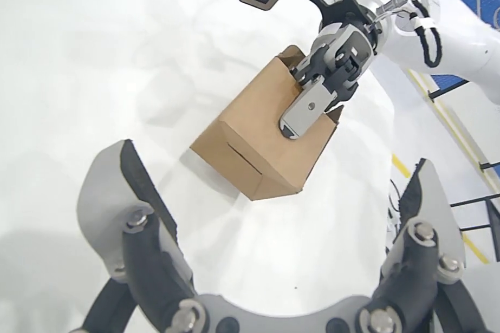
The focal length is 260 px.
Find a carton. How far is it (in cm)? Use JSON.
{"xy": [250, 139], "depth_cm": 18.0}
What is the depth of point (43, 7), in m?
0.200
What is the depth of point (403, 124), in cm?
236.3
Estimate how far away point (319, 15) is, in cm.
57.1
